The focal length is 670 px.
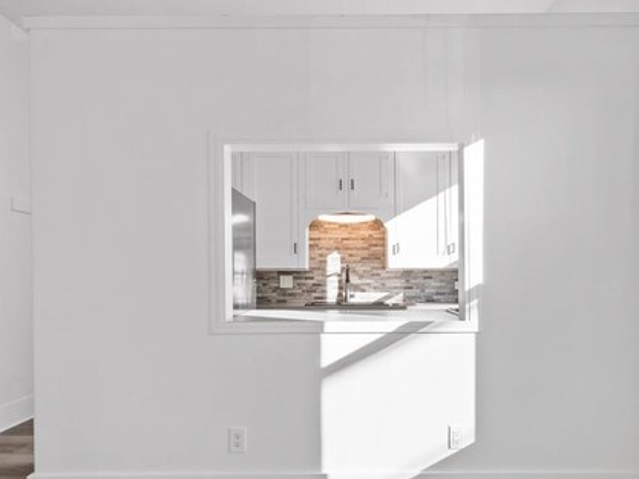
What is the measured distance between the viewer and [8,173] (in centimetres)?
497

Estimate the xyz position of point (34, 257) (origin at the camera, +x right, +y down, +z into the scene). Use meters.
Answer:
(-1.31, 0.08, 3.15)

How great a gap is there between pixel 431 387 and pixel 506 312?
1.61 feet

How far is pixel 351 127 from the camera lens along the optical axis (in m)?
3.11

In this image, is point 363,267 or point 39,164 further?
point 363,267

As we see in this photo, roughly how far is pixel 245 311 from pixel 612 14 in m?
2.30

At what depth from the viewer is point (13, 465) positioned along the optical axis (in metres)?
3.89

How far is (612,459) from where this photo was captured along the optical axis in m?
3.03

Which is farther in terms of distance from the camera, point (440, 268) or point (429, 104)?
point (440, 268)

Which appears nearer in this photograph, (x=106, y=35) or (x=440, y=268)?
(x=106, y=35)

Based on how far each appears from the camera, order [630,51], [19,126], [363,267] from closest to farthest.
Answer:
[630,51]
[19,126]
[363,267]

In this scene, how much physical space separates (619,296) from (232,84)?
6.69 ft

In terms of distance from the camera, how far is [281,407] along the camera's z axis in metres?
3.09

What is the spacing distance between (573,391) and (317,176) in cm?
341

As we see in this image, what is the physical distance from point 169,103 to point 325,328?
1264 millimetres

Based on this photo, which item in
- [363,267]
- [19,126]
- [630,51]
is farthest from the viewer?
[363,267]

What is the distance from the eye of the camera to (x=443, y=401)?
10.1 feet

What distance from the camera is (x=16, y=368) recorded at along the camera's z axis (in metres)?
5.02

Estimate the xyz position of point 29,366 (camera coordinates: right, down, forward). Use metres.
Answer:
(-2.21, 0.97, 5.25)

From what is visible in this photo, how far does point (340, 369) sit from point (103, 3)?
2971 millimetres

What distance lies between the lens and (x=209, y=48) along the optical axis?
10.3 ft

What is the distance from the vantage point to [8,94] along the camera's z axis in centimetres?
501

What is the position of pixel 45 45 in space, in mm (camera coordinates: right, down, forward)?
(-1257, -894, 3150)
